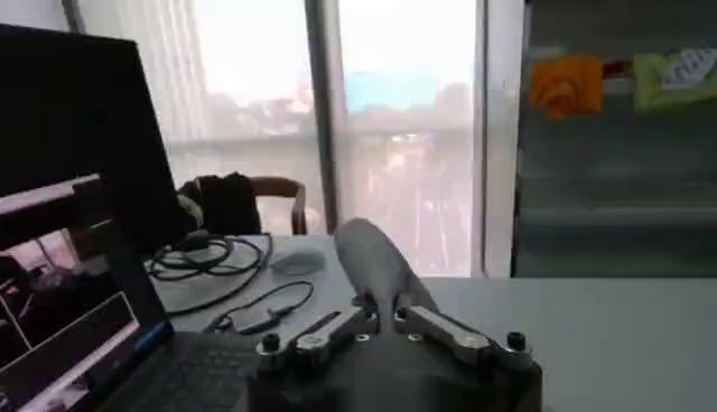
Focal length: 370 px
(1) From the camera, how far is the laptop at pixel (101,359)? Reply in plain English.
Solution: 0.39 m.
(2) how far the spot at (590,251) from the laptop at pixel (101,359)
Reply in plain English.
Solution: About 1.59 m apart.
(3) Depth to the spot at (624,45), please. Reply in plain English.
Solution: I'd estimate 1.29 m.
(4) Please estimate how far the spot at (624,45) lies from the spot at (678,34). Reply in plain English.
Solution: I get 0.16 m.
